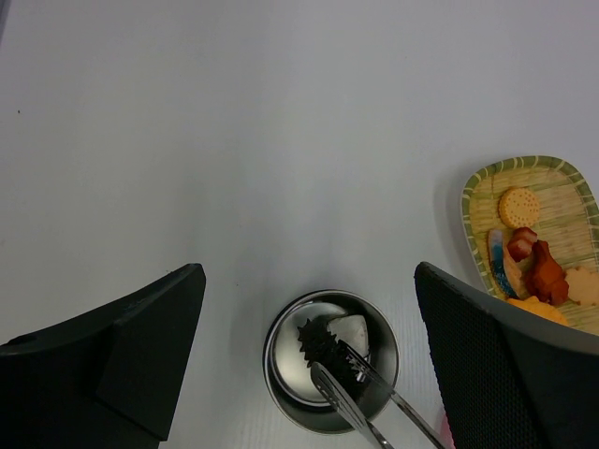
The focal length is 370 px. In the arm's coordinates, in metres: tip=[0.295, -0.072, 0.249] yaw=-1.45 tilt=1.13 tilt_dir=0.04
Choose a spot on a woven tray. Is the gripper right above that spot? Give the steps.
Woven tray: pixel (568, 220)
Going straight down, the gripper lands at: (273, 299)
Offset right in the image ≈ 0.336 m
Offset up in the image ≈ 0.089 m
Image right, in the arm's axes = (cos(yaw), sin(yaw)) = (cos(-1.45), sin(-1.45)) = (0.121, -0.993)
Image up, in the arm's axes = (-sin(yaw), cos(yaw)) = (0.993, 0.121)
Move = offset right × image right + offset up × image up = 0.336 × (0.121, -0.993) + 0.089 × (0.993, 0.121) = (0.129, -0.323) m
Target = tip + move = (0.295, -0.072) + (0.129, -0.323) = (0.424, -0.395) m
Distance to move = √(0.129² + (-0.323)²) = 0.348 m
Lined up (within 0.02 m)? 0.348 ≥ 0.02, so no
